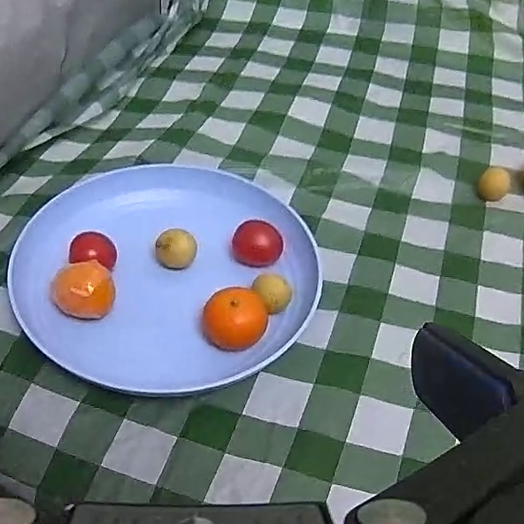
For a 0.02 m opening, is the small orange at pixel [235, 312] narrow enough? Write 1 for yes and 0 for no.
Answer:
0
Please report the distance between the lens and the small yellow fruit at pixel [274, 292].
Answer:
0.398 m.
